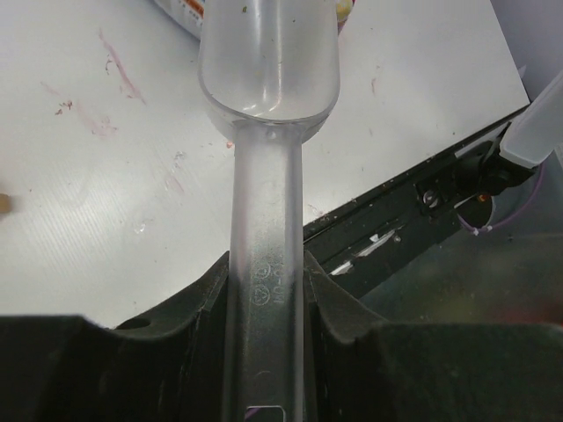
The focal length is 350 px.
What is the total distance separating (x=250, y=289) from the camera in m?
0.115

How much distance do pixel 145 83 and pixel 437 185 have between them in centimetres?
50.1

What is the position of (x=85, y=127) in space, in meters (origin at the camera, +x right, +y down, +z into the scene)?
(-0.256, -0.114, 0.441)

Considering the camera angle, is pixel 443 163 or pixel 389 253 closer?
pixel 389 253

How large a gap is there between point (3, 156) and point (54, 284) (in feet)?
0.543

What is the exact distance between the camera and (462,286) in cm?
62.2

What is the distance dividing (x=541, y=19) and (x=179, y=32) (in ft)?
2.245

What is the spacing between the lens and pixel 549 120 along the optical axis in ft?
1.339

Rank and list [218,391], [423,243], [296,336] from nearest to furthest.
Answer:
[218,391]
[296,336]
[423,243]

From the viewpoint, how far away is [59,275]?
42.4 cm

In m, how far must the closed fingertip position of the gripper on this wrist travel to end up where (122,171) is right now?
0.375

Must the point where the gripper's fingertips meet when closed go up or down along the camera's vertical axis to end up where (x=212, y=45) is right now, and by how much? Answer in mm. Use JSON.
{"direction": "up", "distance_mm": 86}

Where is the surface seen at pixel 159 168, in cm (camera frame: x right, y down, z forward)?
(-16.9, -6.4, 46.8)

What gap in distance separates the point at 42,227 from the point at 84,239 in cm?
4.9

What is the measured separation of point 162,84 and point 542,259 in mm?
774

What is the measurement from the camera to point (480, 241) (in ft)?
2.103

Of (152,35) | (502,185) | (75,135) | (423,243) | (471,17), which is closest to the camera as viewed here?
(75,135)

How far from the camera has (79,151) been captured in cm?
43.7

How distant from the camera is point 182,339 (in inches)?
2.43

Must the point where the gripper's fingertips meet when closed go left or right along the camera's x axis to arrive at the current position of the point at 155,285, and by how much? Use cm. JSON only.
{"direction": "left", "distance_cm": 16.6}

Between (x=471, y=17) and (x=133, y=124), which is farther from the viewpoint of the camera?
(x=471, y=17)

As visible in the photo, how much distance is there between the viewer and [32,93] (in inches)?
16.69

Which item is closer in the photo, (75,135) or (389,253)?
(75,135)

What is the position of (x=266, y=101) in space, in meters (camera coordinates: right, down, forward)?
(-0.007, -0.044, 0.132)

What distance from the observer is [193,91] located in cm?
48.7

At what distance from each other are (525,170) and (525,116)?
0.281 feet

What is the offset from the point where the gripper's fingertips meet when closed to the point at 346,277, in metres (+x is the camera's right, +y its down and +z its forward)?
(0.105, 0.080, 0.399)
